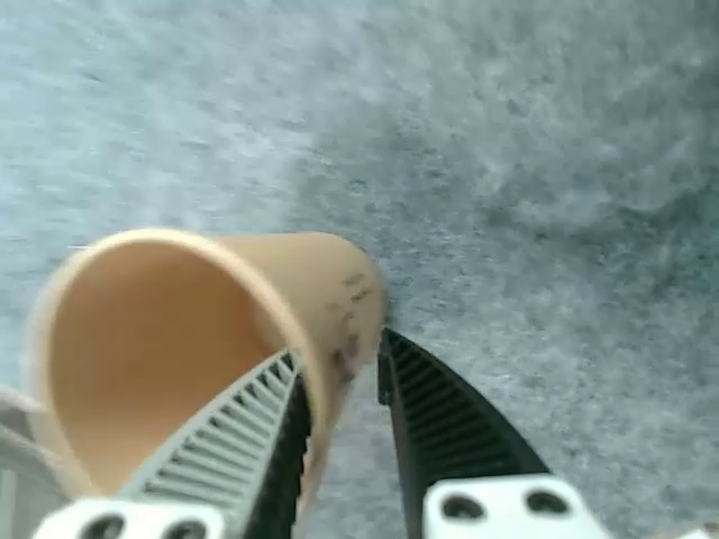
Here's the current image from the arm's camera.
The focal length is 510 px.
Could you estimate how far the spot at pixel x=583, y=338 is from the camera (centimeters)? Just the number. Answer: 15.8
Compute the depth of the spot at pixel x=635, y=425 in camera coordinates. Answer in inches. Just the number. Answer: 6.4
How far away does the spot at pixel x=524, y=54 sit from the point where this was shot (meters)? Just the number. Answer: 0.145
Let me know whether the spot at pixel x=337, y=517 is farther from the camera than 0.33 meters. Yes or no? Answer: No
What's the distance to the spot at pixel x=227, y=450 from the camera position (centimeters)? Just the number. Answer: 8.7
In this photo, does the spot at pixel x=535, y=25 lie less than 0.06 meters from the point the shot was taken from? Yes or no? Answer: No
